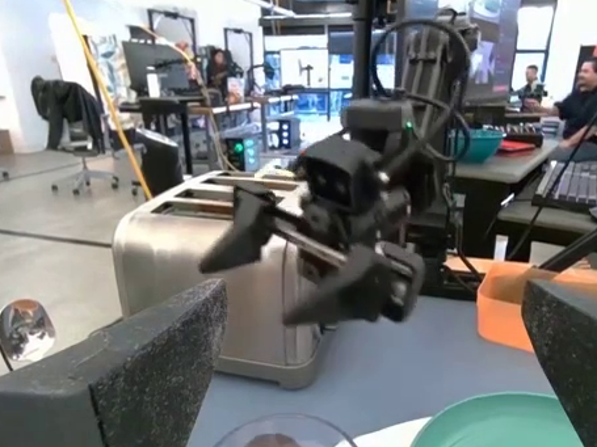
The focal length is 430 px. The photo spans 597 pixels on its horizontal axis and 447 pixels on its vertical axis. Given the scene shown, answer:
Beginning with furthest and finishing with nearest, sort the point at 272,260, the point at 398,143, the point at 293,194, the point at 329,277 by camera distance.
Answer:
the point at 293,194 > the point at 272,260 > the point at 398,143 > the point at 329,277

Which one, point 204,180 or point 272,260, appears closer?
point 272,260

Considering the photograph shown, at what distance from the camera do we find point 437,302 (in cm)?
67.2

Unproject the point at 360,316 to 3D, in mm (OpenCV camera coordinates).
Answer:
(47, 70, 316)

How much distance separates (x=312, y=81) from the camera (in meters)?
4.885

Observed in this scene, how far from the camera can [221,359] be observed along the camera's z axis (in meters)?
0.513

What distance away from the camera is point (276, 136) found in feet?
16.160

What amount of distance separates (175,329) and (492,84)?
54.41 inches

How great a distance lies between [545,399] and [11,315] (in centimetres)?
49.4

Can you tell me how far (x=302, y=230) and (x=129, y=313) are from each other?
0.288m

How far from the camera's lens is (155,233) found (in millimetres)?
496

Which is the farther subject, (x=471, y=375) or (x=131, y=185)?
(x=131, y=185)

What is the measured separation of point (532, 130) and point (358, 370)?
1.021m

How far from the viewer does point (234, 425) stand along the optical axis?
44.9 centimetres

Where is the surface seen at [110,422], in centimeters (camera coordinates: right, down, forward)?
(-2.7, 2.9, 6.4)

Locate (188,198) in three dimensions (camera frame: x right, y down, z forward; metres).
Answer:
(-0.141, -0.032, 0.568)

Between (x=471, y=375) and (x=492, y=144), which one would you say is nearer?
(x=471, y=375)

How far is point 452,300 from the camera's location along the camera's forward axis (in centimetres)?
67.5

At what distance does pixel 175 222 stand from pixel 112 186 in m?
5.142

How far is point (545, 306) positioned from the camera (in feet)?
0.302

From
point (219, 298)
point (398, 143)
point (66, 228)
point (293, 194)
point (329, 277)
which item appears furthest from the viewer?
point (66, 228)

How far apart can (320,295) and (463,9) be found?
99.2cm

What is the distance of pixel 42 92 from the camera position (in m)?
4.890
